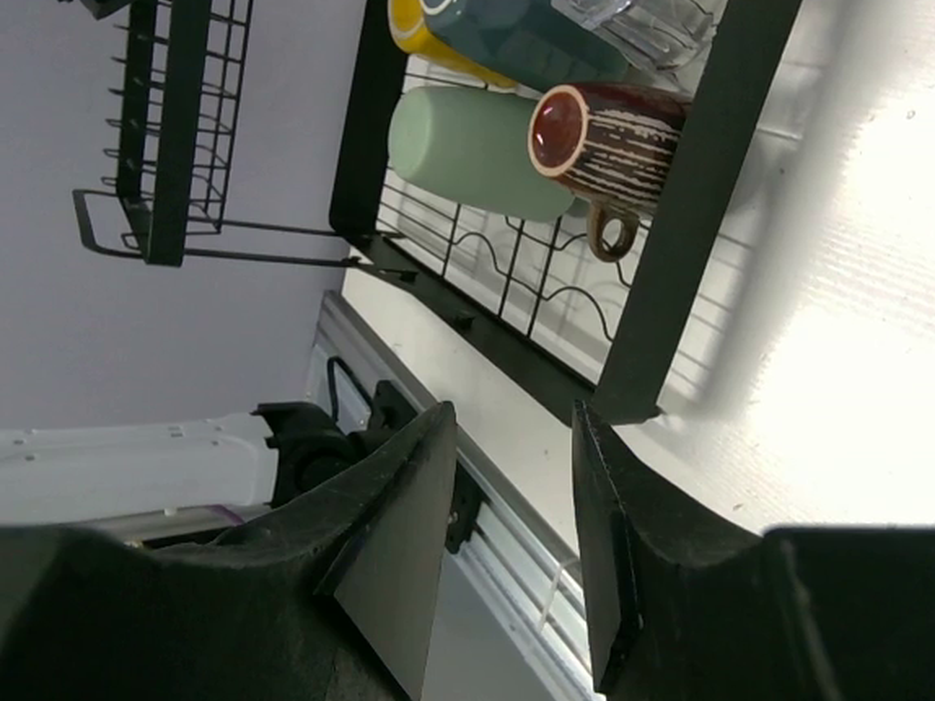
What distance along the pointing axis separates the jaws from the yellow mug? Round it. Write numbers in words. thirty-three centimetres
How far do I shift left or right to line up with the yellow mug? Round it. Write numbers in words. eight centimetres to the left
